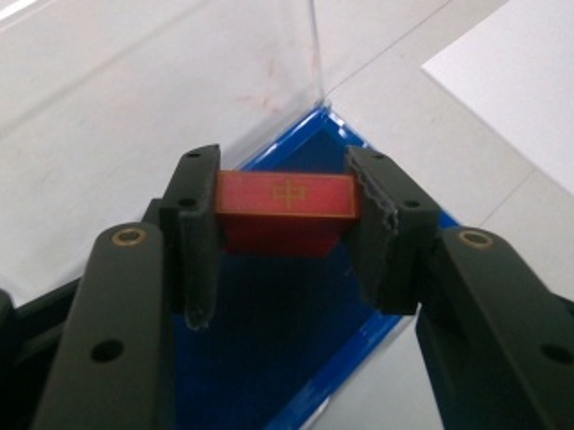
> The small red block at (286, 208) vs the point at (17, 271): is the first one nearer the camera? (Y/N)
Y
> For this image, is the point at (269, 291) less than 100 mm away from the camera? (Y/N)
N
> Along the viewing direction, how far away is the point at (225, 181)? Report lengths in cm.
10.0
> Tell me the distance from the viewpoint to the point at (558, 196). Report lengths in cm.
18.3
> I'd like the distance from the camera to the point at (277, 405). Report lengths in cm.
12.7
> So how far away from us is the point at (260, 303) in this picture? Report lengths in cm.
13.9
